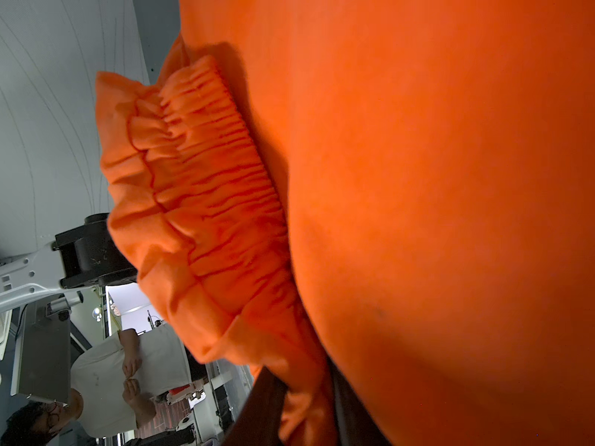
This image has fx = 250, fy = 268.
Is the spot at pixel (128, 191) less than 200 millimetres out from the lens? Yes
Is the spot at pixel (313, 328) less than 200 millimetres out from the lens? Yes
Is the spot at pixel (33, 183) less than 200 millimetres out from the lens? No
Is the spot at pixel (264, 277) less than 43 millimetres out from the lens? No
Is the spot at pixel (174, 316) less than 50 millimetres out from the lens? No
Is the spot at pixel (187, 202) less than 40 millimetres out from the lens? No
